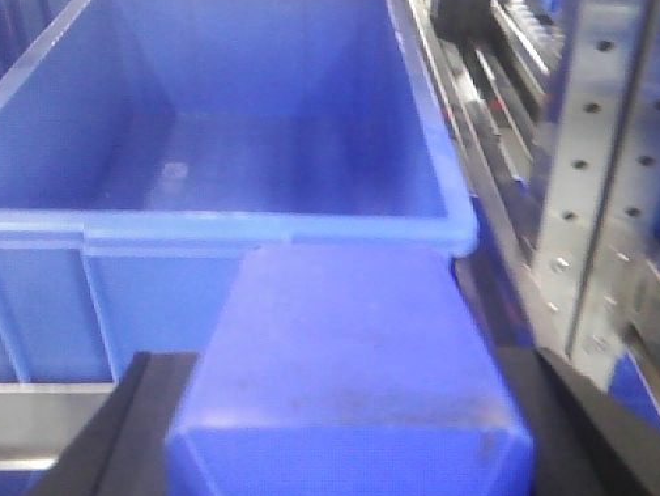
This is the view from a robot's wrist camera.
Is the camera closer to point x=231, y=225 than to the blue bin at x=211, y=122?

yes

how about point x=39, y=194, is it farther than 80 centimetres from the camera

no

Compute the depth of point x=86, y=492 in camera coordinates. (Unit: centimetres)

Point x=86, y=492 sits about 7.7 centimetres away.

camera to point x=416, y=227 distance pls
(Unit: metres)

I'd estimate 0.397 metres.

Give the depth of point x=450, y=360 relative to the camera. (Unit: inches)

That's 3.1 inches.

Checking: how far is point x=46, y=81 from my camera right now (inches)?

It's roughly 22.5 inches from the lens.

